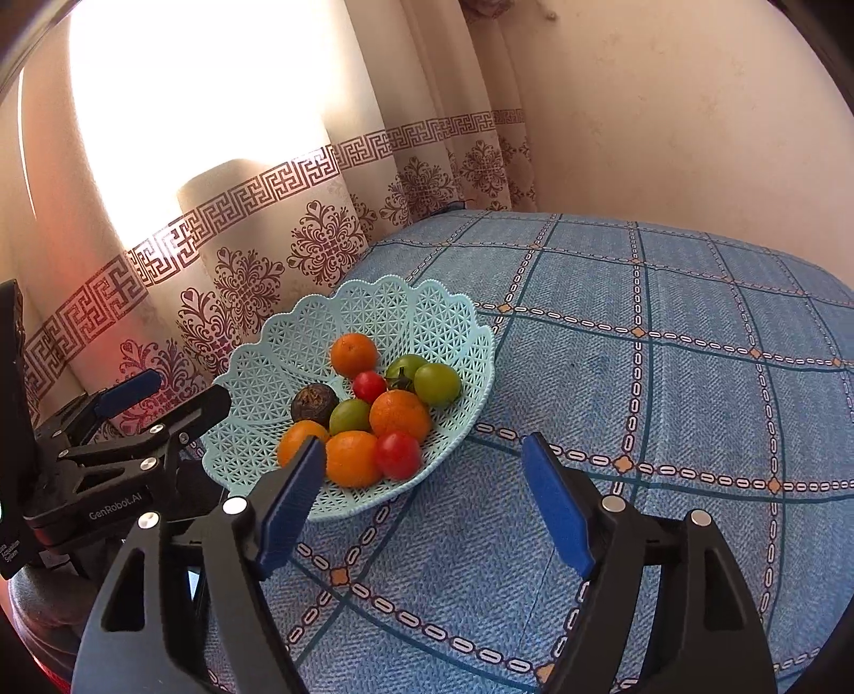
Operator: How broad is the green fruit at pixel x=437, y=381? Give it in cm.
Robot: I'd put it at 3.0 centimeters.
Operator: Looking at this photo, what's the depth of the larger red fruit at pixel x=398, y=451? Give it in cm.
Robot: Its depth is about 16.9 centimeters.
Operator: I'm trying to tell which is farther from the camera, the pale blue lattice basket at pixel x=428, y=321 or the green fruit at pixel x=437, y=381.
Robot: The pale blue lattice basket is further.
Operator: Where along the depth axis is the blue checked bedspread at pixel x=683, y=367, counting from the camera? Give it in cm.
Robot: Somewhere near 20.0 centimeters.
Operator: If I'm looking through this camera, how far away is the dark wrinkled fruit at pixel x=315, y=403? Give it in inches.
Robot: That's 9.0 inches.
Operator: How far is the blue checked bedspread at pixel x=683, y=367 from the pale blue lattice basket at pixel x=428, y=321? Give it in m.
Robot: 0.214 meters or so.
